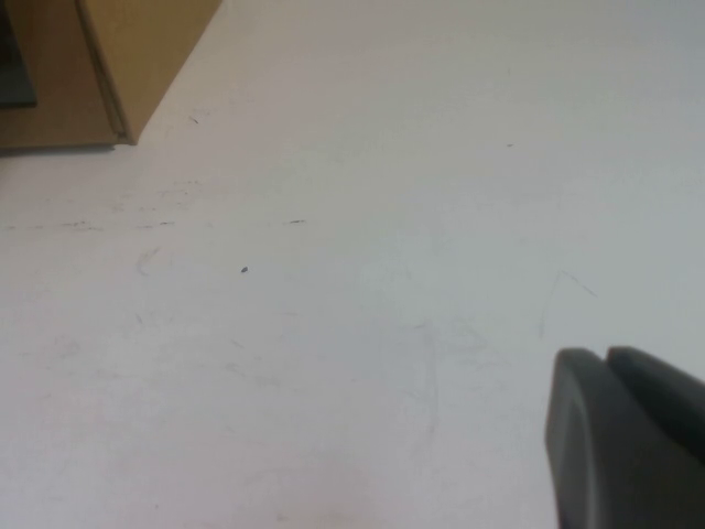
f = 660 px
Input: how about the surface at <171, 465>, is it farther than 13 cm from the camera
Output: yep
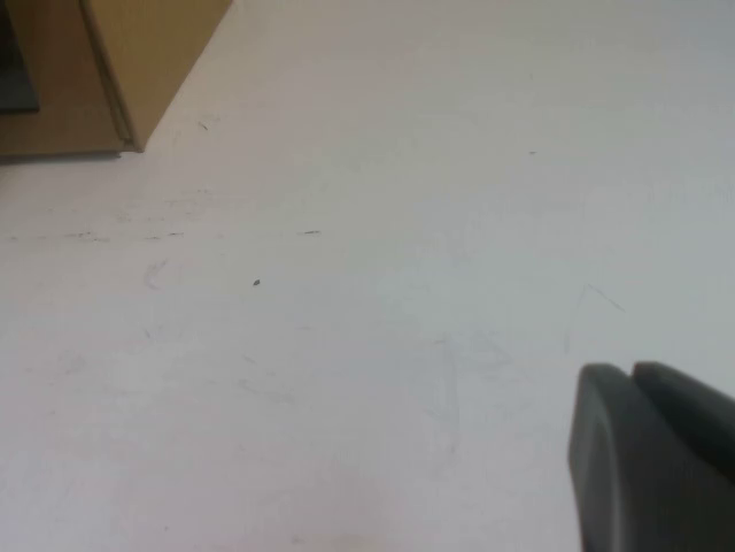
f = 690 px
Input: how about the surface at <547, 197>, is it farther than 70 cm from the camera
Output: nope
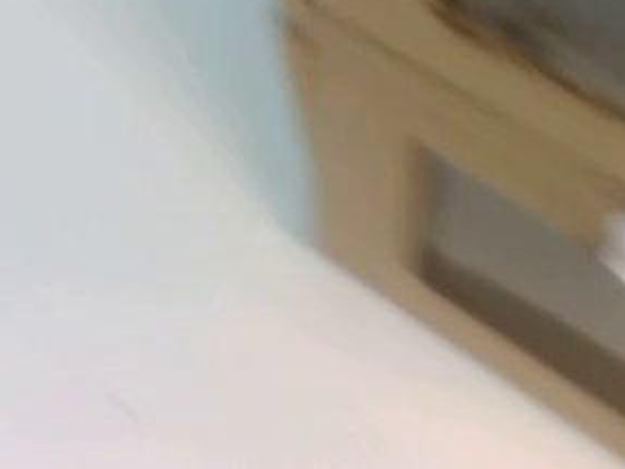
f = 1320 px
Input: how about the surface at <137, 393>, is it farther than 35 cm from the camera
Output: yep
